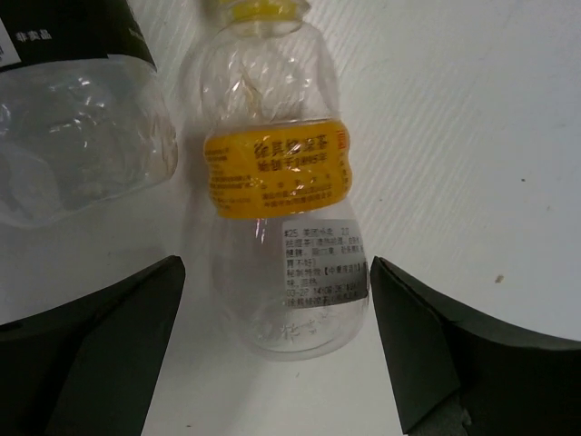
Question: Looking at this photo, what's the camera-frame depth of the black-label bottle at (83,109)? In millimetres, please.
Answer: ~86mm.

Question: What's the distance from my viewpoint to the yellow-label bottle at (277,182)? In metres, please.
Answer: ~0.117m.

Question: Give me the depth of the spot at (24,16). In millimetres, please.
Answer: ~77mm.

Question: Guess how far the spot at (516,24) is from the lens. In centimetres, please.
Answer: ~18.2cm.

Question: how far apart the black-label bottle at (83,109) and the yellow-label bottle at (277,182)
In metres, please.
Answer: ~0.057m.

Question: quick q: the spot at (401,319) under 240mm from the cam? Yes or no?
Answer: Yes.

